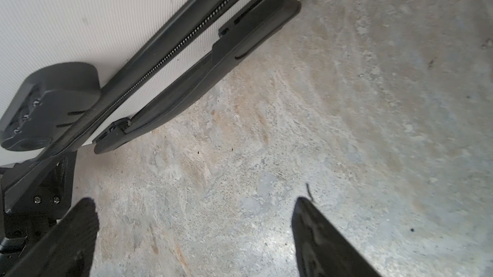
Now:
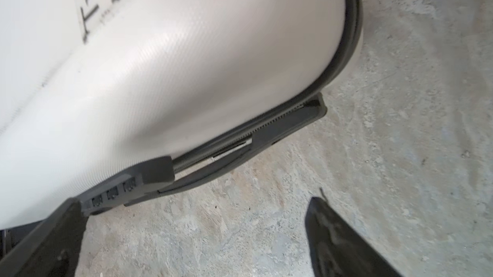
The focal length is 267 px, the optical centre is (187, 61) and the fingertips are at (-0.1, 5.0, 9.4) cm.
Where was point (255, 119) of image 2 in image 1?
[194, 12]
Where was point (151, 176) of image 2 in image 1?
[57, 82]
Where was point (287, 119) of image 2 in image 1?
[247, 19]
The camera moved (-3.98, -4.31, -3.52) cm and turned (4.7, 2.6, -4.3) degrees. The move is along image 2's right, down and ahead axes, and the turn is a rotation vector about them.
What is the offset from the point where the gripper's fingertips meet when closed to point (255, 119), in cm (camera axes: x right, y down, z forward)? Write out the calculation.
Match in image 1: (194, 12)
Lens distortion: small
Without the rotation = (194, 12) rotated by (-4.7, -2.6, 4.3) degrees = (185, 35)
Shift in y = 35 - 119 = -84 px
Pixels from centre = 35 - 61 = -26 px
Depth = (focal length * move down - pixels from centre * move ahead) / shift = (267 * (-4.31) - (-26) * (-3.52)) / (-84) = (-1150.77 - 91.52) / (-84) = -1242.29 / (-84) = 14.8 cm
Right of the camera: about 3.8 cm
Down from the camera: about 3.0 cm
From the fingertips = (right, down, depth) - fingertips = (3.8, 3.0, 14.8) - (-0.1, 5.0, 9.4) = (3.9, -2.0, 5.4) cm
Would the fingertips close on that exact spot? no
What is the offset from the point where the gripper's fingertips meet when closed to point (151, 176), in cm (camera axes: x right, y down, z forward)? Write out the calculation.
Match in image 1: (57, 82)
Lens distortion: small
Without the rotation = (57, 82) rotated by (-4.7, -2.6, 4.3) degrees = (38, 94)
Shift in x = 38 - 151 = -113 px
Pixels from centre = 38 - 187 = -149 px
Depth = (focal length * move right - pixels from centre * move ahead) / shift = (267 * (-3.98) - (-149) * (-3.52)) / (-113) = (-1062.66 - 524.48) / (-113) = -1587.14 / (-113) = 14.0 cm
Right of the camera: about -1.9 cm
Down from the camera: about 5.6 cm
From the fingertips = (right, down, depth) - fingertips = (-1.9, 5.6, 14.0) - (-0.1, 5.0, 9.4) = (-1.8, 0.6, 4.6) cm
Would the fingertips close on that exact spot? no
